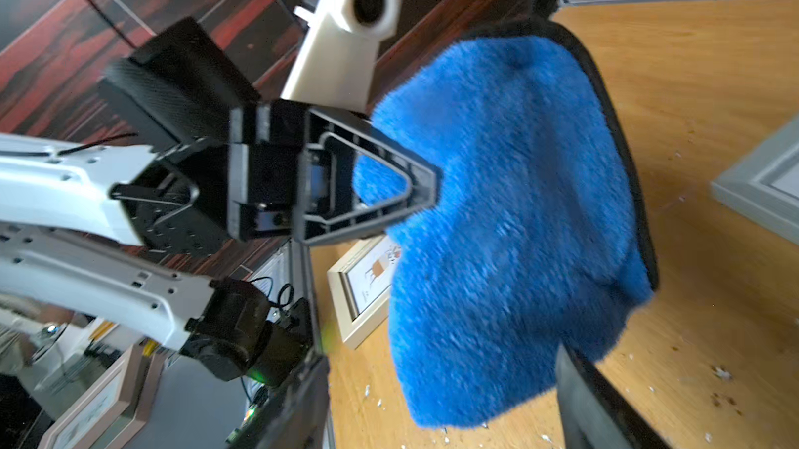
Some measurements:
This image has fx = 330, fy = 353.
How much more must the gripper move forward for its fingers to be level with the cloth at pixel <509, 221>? ~4.3 centimetres.
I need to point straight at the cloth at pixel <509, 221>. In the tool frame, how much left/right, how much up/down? 2.5 centimetres to the right and 2.1 centimetres up.
